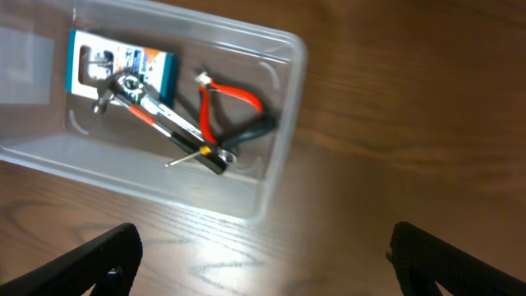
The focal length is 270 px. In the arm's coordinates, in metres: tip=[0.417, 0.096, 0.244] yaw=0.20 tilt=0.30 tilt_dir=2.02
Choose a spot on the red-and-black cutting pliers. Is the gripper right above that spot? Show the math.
Red-and-black cutting pliers: at (261, 124)
Going straight down, the gripper lands at: (277, 147)
Gap right in the picture: about -0.019 m
Gap up in the picture: about 0.030 m
Picture right, in the arm's axes = (cos(yaw), sin(yaw)) = (cos(0.20), sin(0.20)) = (0.980, 0.199)
Picture up, in the arm's axes = (-sin(yaw), cos(yaw)) = (-0.199, 0.980)
Move = gap right * picture right + gap up * picture up = -0.019 * (0.980, 0.199) + 0.030 * (-0.199, 0.980) = (-0.025, 0.026) m
Target = tip + move = (0.417, 0.096) + (-0.025, 0.026) = (0.392, 0.122) m
Length of the move = sqrt((-0.025)^2 + 0.026^2) = 0.036 m
Lined up (within 0.02 m)? 0.036 >= 0.02, so no
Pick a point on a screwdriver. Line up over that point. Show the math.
Screwdriver: at (205, 150)
Going straight down, the gripper lands at: (277, 147)
Gap right in the picture: about -0.089 m
Gap up in the picture: about -0.003 m
Picture right, in the arm's axes = (cos(yaw), sin(yaw)) = (cos(0.20), sin(0.20)) = (0.980, 0.199)
Picture up, in the arm's axes = (-sin(yaw), cos(yaw)) = (-0.199, 0.980)
Move = gap right * picture right + gap up * picture up = -0.089 * (0.980, 0.199) + (-0.003) * (-0.199, 0.980) = (-0.087, -0.021) m
Target = tip + move = (0.417, 0.096) + (-0.087, -0.021) = (0.330, 0.075) m
Length of the move = sqrt((-0.087)^2 + (-0.021)^2) = 0.089 m
Lined up already (within 0.02 m)? 0.089 >= 0.02, so no
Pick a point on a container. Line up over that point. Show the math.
Container: at (104, 151)
Going straight down, the gripper lands at: (277, 147)
Gap right in the picture: about -0.240 m
Gap up in the picture: about -0.010 m
Picture right, in the arm's axes = (cos(yaw), sin(yaw)) = (cos(0.20), sin(0.20)) = (0.980, 0.199)
Picture up, in the arm's axes = (-sin(yaw), cos(yaw)) = (-0.199, 0.980)
Move = gap right * picture right + gap up * picture up = -0.240 * (0.980, 0.199) + (-0.010) * (-0.199, 0.980) = (-0.233, -0.058) m
Target = tip + move = (0.417, 0.096) + (-0.233, -0.058) = (0.184, 0.038) m
Length of the move = sqrt((-0.233)^2 + (-0.058)^2) = 0.240 m
Lined up already (within 0.02 m)? 0.240 >= 0.02, so no
